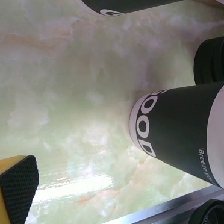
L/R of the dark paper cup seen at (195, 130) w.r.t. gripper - right
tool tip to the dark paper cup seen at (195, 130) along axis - 5.3 centimetres
